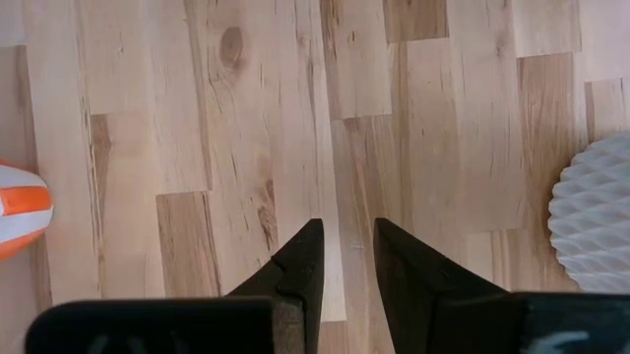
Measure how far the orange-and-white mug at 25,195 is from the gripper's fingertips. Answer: 182 mm
